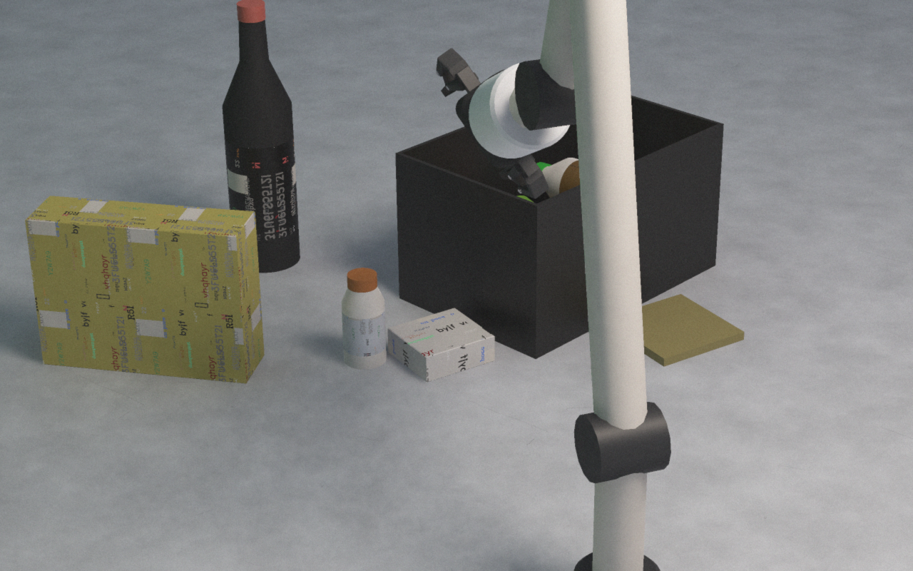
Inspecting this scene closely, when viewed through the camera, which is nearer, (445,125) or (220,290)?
(220,290)

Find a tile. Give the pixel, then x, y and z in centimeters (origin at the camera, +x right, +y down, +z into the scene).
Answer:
(683, 330), at (23.5, 4.7, 188.4)

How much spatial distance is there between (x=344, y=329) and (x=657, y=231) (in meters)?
0.359

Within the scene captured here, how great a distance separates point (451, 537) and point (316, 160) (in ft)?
2.849

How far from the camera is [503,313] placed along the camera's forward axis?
6.116 ft

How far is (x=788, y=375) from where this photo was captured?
71.47 inches

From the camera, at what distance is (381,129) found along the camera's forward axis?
2.424 meters

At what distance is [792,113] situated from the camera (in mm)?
2462

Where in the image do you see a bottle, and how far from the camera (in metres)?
(363, 320), 1.811 metres

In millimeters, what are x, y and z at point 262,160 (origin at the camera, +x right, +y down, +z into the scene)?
(-210, -135, 1978)

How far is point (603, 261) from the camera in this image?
1351 millimetres

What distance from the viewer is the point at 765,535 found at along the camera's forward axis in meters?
1.565

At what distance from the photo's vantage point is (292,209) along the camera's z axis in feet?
6.644

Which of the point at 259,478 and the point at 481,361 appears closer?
the point at 259,478

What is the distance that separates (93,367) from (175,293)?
133 millimetres

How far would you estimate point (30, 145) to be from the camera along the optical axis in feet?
7.826

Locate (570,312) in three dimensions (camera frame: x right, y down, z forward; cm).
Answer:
(11.8, 2.7, 187.0)

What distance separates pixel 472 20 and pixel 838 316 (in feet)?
3.535

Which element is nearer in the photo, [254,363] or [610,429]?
[610,429]
